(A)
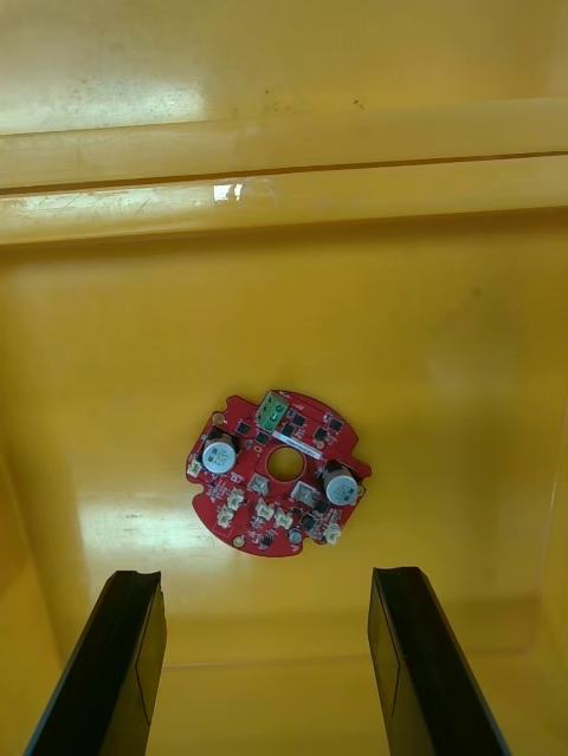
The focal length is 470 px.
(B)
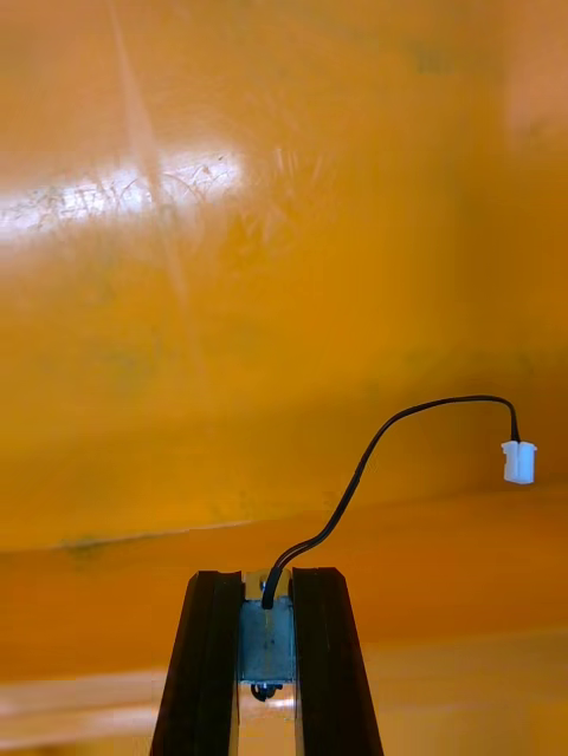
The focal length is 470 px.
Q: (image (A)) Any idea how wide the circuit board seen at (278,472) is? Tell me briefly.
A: Around 88 mm, I'd say.
